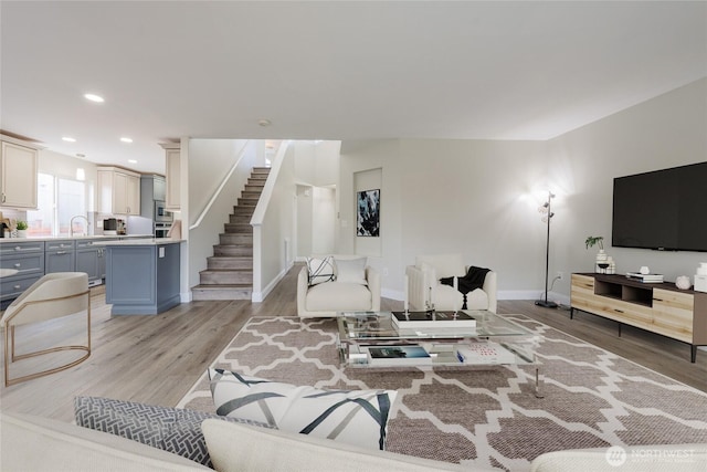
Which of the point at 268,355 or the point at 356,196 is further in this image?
the point at 356,196

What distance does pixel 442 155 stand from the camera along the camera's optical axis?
15.7 feet

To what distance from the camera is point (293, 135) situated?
4.47 m

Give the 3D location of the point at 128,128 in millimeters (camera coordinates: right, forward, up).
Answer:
(-3036, 4129, 1447)

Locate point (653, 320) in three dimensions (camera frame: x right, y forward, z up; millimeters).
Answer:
(2712, 2764, -759)

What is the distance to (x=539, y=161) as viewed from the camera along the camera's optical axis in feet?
15.7

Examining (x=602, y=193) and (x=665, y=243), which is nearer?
(x=665, y=243)

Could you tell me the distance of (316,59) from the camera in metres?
2.47

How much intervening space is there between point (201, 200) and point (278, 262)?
1880mm

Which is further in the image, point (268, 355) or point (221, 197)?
point (221, 197)

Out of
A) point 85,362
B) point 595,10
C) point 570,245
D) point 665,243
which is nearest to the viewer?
point 595,10

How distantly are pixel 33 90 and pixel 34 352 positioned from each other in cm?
249

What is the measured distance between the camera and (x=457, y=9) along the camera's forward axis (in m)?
1.90

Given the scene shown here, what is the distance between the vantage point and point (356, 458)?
0.43m

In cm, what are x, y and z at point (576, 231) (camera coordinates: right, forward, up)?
(310, 425, 6)

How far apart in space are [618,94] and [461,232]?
2.41 meters

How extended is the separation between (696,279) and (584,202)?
1.75m

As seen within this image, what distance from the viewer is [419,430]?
1.67 metres

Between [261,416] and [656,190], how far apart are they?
4175 mm

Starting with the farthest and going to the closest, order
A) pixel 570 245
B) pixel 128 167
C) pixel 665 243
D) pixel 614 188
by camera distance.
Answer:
pixel 128 167, pixel 570 245, pixel 614 188, pixel 665 243

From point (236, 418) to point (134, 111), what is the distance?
4.08 metres

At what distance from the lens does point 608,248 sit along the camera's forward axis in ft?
12.3

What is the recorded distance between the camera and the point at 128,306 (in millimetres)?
3904
